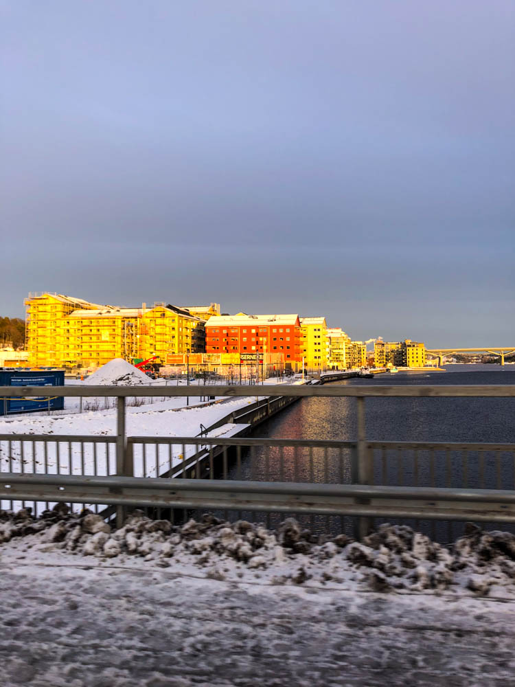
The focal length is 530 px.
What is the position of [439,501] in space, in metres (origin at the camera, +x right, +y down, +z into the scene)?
(1.44, 1.24, 4.20)

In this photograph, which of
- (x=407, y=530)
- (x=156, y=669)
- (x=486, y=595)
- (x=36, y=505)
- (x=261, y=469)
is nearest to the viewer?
(x=156, y=669)

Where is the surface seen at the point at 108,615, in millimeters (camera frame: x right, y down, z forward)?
(-981, 1785, 3490)

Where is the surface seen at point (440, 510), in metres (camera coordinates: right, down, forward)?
(1.44, 1.32, 4.18)

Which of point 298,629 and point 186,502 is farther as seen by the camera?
point 186,502

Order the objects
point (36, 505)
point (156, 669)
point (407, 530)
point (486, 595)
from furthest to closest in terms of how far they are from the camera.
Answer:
point (36, 505) → point (407, 530) → point (486, 595) → point (156, 669)

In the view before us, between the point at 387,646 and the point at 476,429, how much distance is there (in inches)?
1622

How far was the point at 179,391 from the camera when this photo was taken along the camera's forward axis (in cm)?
536

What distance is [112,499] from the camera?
190 inches

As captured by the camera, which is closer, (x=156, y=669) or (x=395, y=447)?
(x=156, y=669)

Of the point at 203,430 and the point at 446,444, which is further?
the point at 203,430

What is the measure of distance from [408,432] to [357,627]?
38.0 metres

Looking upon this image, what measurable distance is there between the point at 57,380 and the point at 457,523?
29233mm

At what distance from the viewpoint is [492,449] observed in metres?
4.83

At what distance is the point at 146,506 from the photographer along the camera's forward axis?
4.73 m

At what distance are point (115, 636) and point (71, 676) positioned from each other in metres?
0.46

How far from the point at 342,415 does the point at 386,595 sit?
5123cm

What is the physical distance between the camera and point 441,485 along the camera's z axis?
17672 mm

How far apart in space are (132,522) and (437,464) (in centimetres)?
2040

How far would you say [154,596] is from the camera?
3758 millimetres

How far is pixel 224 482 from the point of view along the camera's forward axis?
4578mm

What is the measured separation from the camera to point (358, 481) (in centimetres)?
466

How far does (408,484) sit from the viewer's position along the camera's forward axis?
1891 centimetres
